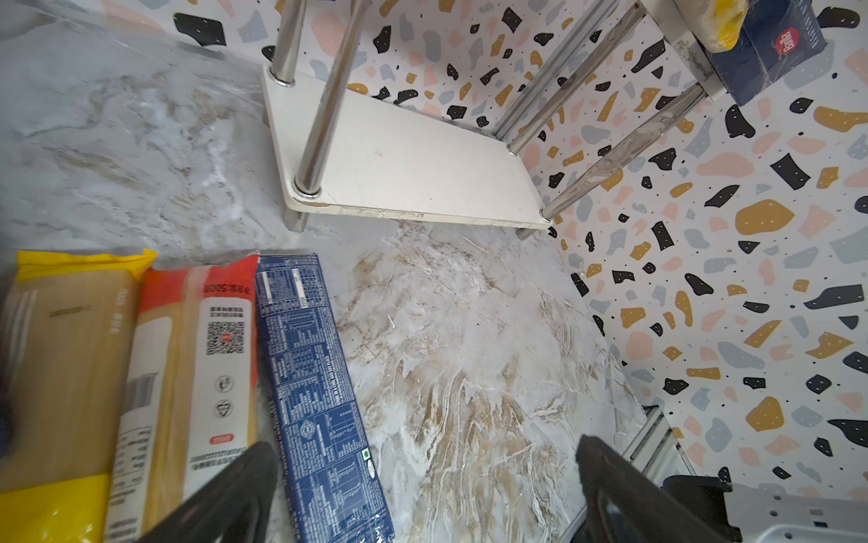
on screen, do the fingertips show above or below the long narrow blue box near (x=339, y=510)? In the frame, the fingertips are above the long narrow blue box near (x=339, y=510).
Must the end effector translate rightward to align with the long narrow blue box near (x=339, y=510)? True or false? false
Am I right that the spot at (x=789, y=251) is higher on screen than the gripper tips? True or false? True.
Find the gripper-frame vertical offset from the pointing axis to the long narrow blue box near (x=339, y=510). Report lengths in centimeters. The gripper's vertical error to the long narrow blue box near (x=339, y=510), expressed in its own frame, is 17.4 cm down.
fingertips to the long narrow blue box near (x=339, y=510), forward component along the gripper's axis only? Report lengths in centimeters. The long narrow blue box near (x=339, y=510) is 8.3 cm ahead.
